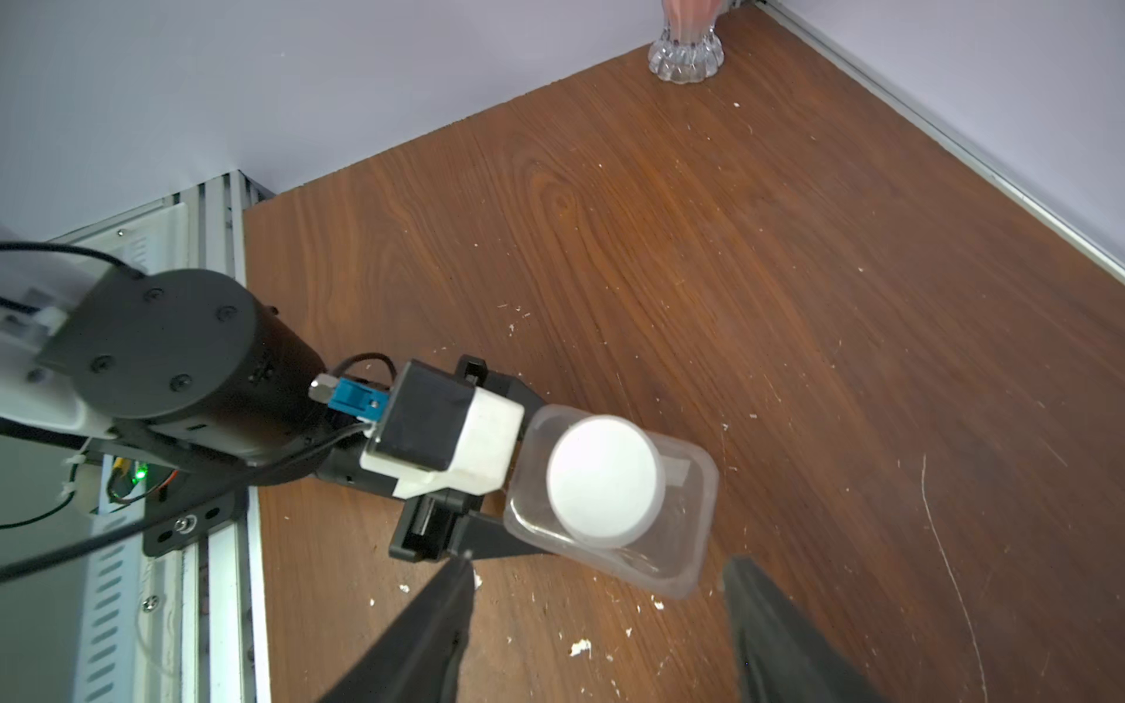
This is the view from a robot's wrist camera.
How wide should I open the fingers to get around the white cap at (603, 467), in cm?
The span of the white cap at (603, 467) from edge to edge is 3.9 centimetres.

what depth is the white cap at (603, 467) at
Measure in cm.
The white cap at (603, 467) is at a depth of 13.3 centimetres.

